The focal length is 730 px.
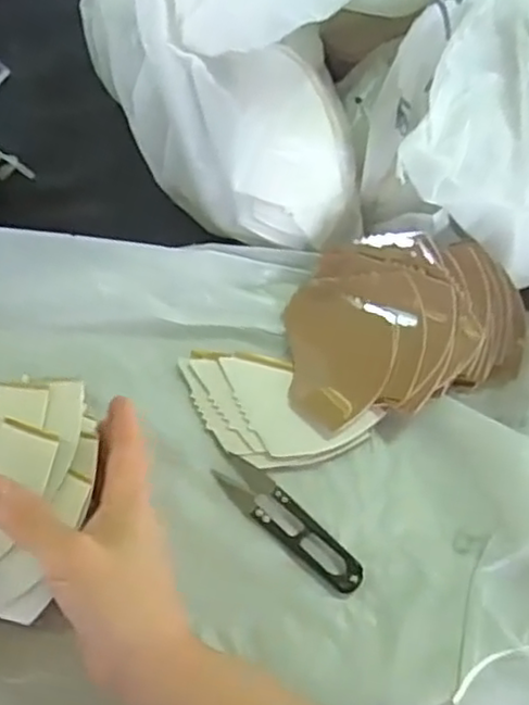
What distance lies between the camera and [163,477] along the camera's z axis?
423mm

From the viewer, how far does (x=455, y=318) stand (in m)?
0.44

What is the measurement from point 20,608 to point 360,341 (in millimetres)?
250

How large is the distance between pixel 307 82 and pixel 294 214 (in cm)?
8.4

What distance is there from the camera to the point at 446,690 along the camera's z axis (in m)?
0.37

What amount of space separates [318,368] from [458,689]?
196mm

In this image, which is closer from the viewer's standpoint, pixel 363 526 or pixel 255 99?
pixel 363 526

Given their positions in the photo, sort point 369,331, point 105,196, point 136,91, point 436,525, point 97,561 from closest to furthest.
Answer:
point 97,561 → point 436,525 → point 369,331 → point 136,91 → point 105,196

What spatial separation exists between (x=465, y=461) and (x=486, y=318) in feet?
0.30

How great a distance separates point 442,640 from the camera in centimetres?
38.4

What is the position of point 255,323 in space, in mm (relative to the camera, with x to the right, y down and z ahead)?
(-6, -19, 487)

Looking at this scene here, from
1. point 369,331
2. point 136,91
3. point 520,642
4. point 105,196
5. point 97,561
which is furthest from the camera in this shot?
point 105,196

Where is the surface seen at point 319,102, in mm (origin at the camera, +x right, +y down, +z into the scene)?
(36, -163, 489)

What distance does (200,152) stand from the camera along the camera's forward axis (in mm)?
492

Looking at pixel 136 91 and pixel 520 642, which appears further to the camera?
pixel 136 91

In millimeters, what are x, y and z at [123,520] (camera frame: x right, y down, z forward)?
(-65, 77, 329)

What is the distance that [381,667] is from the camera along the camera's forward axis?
37.6 centimetres

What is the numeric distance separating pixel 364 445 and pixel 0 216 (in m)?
0.32

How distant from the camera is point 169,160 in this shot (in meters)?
0.53

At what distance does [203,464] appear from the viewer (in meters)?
0.43

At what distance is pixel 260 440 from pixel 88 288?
14.9 cm

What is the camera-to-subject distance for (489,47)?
448 mm
